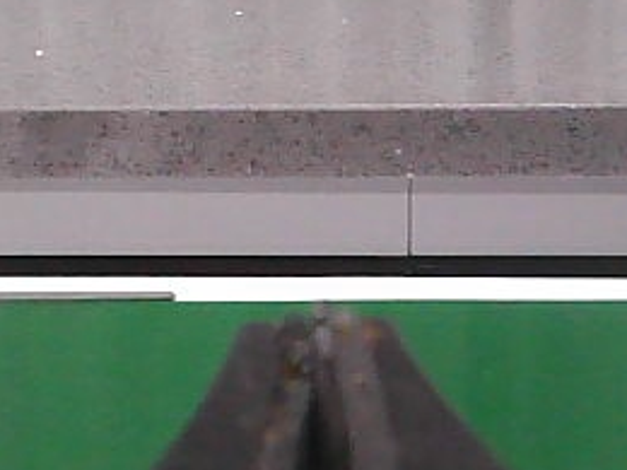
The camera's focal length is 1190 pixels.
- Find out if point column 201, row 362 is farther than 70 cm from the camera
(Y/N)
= N.
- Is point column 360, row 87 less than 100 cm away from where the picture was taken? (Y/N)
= Y.
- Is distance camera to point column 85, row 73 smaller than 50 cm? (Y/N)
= N.
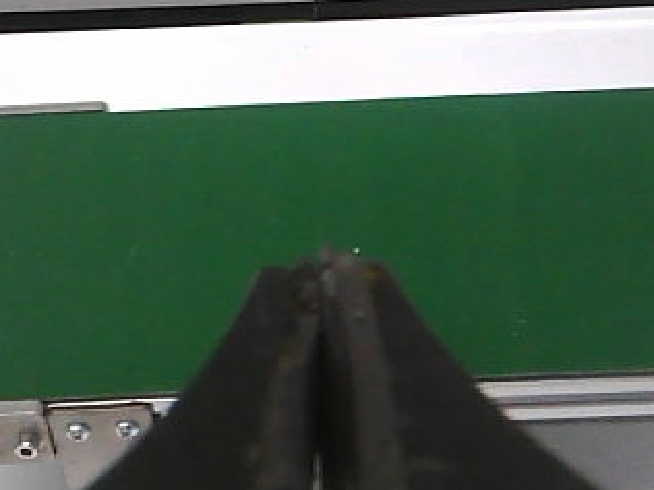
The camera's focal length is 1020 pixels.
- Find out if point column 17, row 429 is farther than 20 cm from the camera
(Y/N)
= Y.
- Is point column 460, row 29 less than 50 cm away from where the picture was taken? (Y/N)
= N.
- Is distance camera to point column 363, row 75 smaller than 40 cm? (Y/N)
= N.
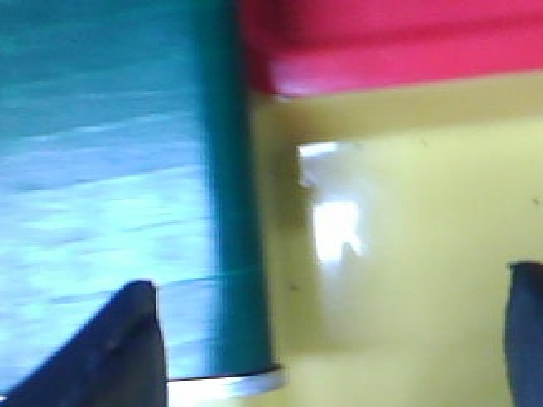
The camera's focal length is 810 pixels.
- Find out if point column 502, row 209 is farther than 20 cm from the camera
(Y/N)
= Y.
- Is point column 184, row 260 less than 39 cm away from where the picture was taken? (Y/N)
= Y.
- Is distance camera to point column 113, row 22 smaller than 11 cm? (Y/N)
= N.
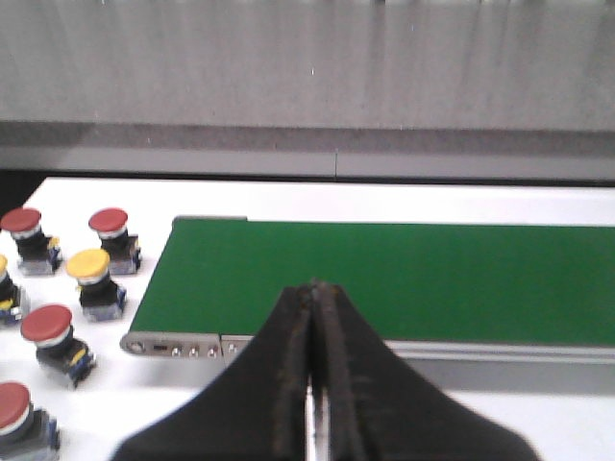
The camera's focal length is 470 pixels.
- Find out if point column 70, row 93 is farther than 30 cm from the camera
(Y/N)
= Y.
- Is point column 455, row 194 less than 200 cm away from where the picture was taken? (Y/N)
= Y.
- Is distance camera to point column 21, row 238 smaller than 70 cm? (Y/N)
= Y.
